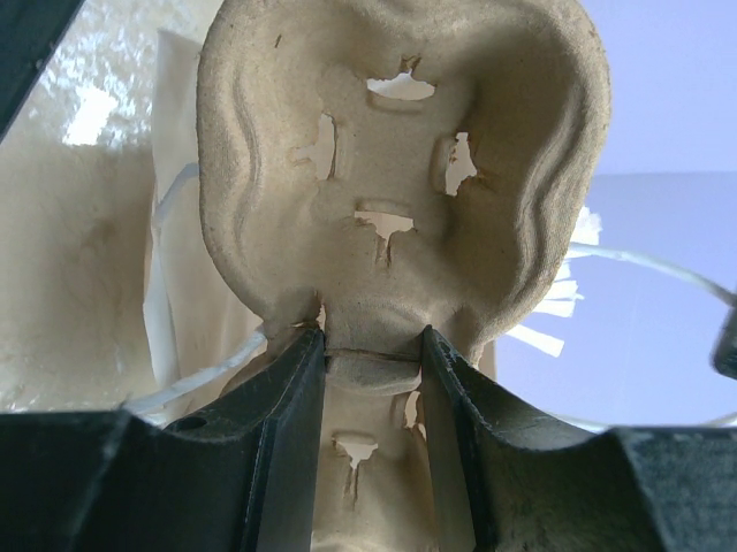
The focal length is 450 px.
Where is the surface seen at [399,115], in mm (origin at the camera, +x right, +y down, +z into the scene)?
(7, -53, 143)

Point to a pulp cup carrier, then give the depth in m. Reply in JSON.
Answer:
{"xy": [397, 161], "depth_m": 0.151}

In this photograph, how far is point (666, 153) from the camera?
2.308 feet

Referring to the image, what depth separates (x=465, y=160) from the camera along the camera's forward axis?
0.152 metres

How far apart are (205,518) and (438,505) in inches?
2.58

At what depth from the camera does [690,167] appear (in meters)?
0.714

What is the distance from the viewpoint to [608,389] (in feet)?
2.212

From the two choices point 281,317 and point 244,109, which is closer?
point 244,109

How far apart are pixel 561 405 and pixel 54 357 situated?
658 mm

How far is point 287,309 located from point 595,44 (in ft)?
0.350

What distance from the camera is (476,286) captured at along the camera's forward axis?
14.3 centimetres

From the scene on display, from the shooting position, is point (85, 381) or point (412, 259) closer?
point (412, 259)

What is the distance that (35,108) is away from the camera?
0.282 metres

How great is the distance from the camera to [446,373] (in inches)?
3.97

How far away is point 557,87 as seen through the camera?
4.41 inches

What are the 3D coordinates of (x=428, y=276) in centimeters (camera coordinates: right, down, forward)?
(1.7, -0.2, 14.8)

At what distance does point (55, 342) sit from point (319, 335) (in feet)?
0.859

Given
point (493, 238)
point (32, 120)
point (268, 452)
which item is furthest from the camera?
point (32, 120)
